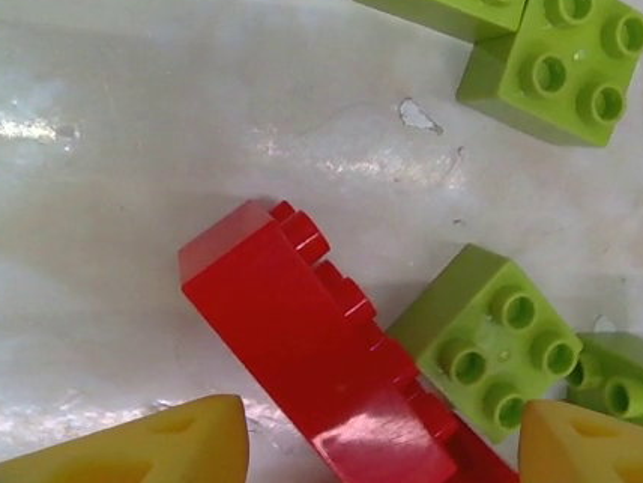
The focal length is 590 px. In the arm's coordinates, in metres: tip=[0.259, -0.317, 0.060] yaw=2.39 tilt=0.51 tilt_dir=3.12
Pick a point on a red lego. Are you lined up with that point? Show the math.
Red lego: at (293, 319)
Where the gripper would land: (352, 390)
Error right in the picture ≈ -0.011 m
Error up in the picture ≈ 0.015 m
Picture right, in the arm's axes = (cos(yaw), sin(yaw)) = (cos(2.39), sin(2.39)) = (-0.731, 0.683)
Picture up, in the arm's axes = (-sin(yaw), cos(yaw)) = (-0.683, -0.731)
Move = error right × picture right + error up × picture up = -0.011 × (-0.731, 0.683) + 0.015 × (-0.683, -0.731) = (-0.002, -0.018) m
Goal = tip + move = (0.259, -0.317) + (-0.002, -0.018) = (0.257, -0.335) m
Length of the move = √((-0.002)² + (-0.018)²) = 0.018 m
Lined up (within 0.02 m)? 0.018 < 0.02, so yes
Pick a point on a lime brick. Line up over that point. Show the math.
Lime brick: at (481, 333)
Where the gripper would land: (352, 390)
Error right in the picture ≈ 0.034 m
Error up in the picture ≈ 0.003 m
Picture right, in the arm's axes = (cos(yaw), sin(yaw)) = (cos(2.39), sin(2.39)) = (-0.731, 0.683)
Picture up, in the arm's axes = (-sin(yaw), cos(yaw)) = (-0.683, -0.731)
Move = error right × picture right + error up × picture up = 0.034 × (-0.731, 0.683) + 0.003 × (-0.683, -0.731) = (-0.027, 0.021) m
Goal = tip + move = (0.259, -0.317) + (-0.027, 0.021) = (0.232, -0.296) m
Length of the move = √((-0.027)² + 0.021²) = 0.034 m
Lined up already (within 0.02 m)? 0.034 ≥ 0.02, so no
